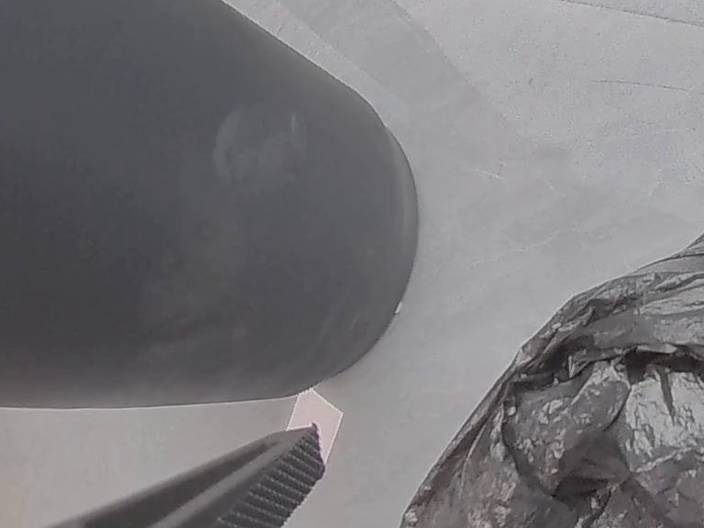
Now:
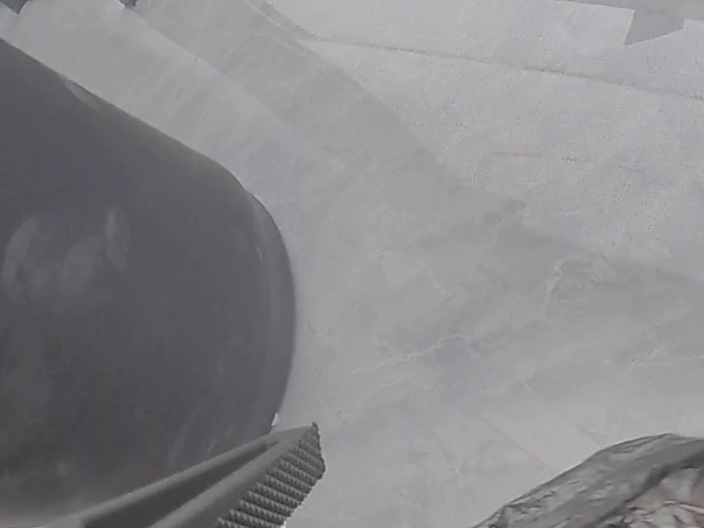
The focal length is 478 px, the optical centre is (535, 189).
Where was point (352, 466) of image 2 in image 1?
[473, 341]
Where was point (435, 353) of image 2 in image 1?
[551, 244]
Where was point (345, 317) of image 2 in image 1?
[467, 217]
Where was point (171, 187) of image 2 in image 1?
[327, 100]
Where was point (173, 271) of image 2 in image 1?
[338, 168]
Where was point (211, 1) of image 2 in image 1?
out of view
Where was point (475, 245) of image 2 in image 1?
[586, 155]
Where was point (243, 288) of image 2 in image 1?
[384, 189]
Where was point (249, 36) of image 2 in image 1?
out of view
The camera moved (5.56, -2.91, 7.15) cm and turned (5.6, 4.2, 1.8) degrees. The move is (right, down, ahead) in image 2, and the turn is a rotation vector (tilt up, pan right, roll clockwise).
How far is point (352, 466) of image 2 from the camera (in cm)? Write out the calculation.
Match in image 1: (473, 341)
Lens distortion: too large to triangulate
Depth by eye: about 30.4 cm
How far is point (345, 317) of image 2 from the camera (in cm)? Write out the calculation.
Match in image 1: (467, 217)
Lens distortion: too large to triangulate
Depth by eye: about 35.2 cm
